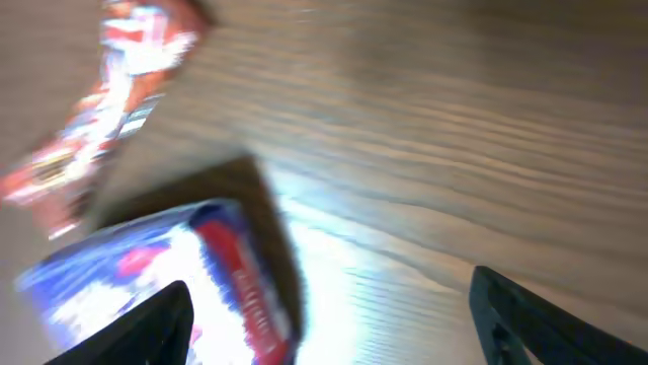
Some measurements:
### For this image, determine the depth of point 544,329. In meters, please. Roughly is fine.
0.06

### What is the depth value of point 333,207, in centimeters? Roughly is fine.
21

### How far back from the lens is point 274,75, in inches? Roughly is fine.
7

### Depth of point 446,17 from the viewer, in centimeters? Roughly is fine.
17

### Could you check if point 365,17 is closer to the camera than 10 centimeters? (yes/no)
no

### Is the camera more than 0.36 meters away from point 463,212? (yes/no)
no

